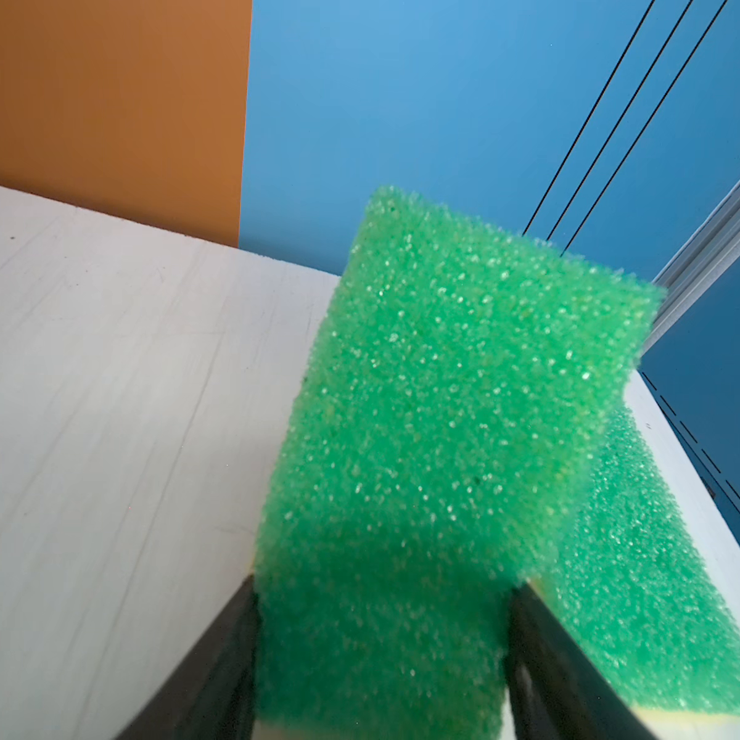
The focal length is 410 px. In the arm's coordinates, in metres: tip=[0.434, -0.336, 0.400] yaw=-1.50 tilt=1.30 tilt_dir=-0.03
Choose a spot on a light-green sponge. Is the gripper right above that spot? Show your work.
Light-green sponge: at (452, 396)
Where the gripper would land: (341, 646)
Offset right in the picture ≈ -0.001 m
Offset up in the picture ≈ 0.020 m
Picture right, in the arm's axes = (cos(yaw), sin(yaw)) = (cos(-1.50), sin(-1.50)) = (0.071, -0.997)
Picture up, in the arm's axes = (-sin(yaw), cos(yaw)) = (0.997, 0.071)
Move = offset right · picture right + offset up · picture up = -0.001 · (0.071, -0.997) + 0.020 · (0.997, 0.071) = (0.020, 0.002) m
Goal = tip + move = (0.434, -0.336) + (0.020, 0.002) = (0.454, -0.334) m
Distance to move = √(0.020² + 0.002²) = 0.02010 m
Lined up (within 0.02 m)? 0.02010 ≥ 0.02, so no
